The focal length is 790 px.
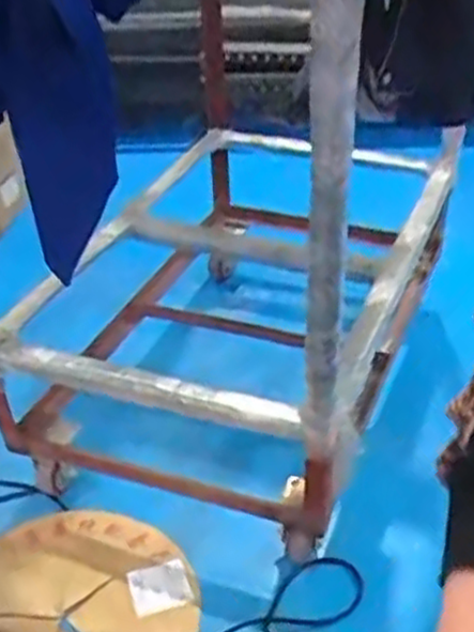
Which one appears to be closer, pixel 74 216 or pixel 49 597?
pixel 74 216

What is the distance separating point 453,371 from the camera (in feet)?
6.506

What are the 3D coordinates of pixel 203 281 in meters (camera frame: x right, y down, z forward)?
(-0.086, -0.087, 2.121)

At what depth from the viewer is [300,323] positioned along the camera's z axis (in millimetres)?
2201

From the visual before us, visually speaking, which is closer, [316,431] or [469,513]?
[469,513]

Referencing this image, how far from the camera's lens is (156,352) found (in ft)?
6.323

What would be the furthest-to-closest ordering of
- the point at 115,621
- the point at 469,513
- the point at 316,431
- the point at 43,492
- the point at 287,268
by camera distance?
the point at 287,268 → the point at 43,492 → the point at 115,621 → the point at 316,431 → the point at 469,513

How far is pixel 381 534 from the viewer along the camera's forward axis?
143.8 centimetres

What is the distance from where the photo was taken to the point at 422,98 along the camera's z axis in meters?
1.136

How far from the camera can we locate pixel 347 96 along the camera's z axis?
886mm

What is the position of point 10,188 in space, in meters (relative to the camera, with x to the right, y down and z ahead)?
(-0.682, -0.378, 2.484)

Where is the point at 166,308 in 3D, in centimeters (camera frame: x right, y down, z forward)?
(-17.2, -1.6, 196.9)

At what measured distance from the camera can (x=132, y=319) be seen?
6.014 ft

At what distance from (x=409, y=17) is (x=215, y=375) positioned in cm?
111.6

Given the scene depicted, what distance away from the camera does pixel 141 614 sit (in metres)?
1.336

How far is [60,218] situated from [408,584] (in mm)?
837

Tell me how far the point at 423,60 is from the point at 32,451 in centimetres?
97.3

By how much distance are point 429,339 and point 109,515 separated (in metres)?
0.941

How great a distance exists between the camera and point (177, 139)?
2749 millimetres

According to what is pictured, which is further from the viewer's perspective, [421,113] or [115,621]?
[115,621]

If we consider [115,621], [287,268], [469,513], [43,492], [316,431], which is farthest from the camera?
[287,268]

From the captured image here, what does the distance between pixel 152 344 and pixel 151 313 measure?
7.5cm

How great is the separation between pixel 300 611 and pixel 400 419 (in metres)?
0.643
